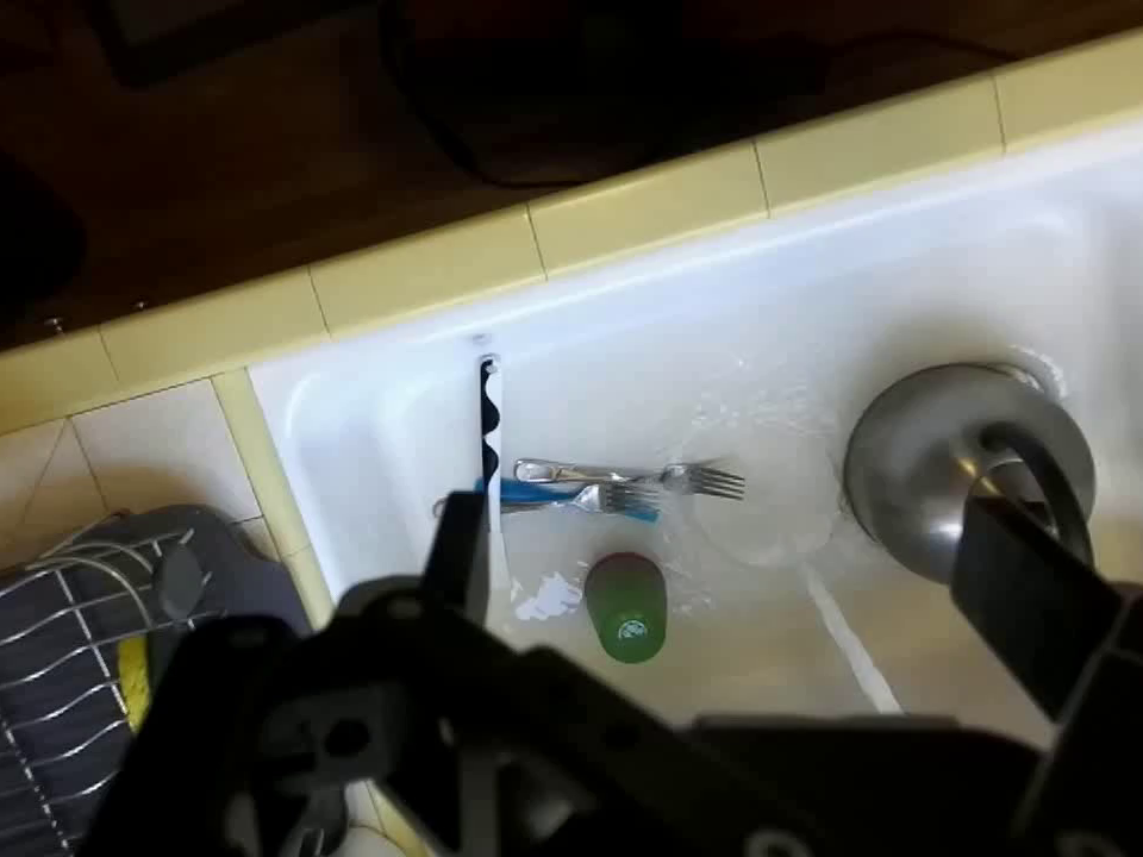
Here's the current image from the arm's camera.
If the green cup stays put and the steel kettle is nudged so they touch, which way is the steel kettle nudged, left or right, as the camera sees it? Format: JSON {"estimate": "left"}
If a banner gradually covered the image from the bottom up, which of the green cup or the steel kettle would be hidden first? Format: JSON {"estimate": "the green cup"}
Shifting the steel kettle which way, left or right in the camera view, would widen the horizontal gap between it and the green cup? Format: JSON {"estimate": "right"}
